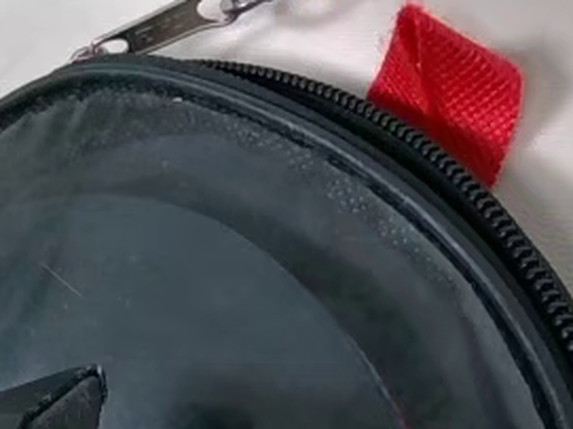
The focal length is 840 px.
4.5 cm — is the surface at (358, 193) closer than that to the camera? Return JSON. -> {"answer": false}
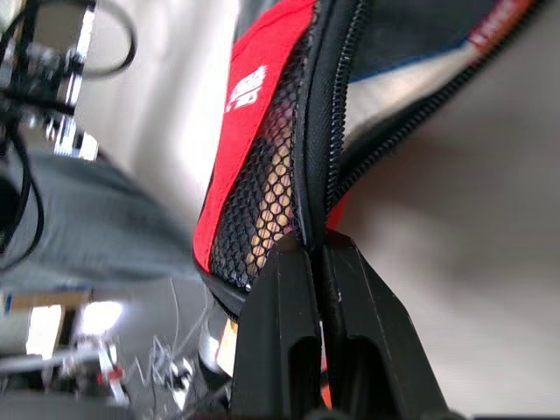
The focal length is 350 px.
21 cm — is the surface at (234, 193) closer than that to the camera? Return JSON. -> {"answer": true}
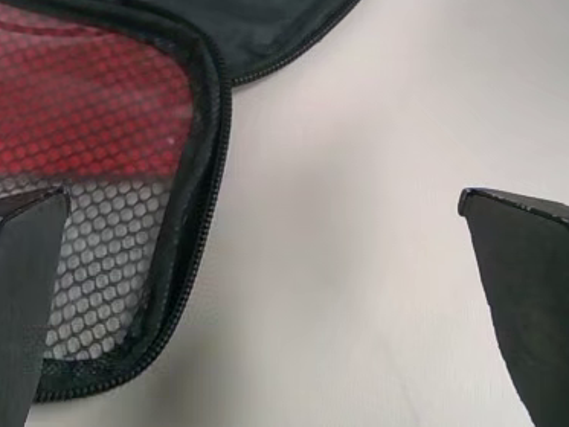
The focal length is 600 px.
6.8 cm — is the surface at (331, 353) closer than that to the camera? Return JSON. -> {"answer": false}
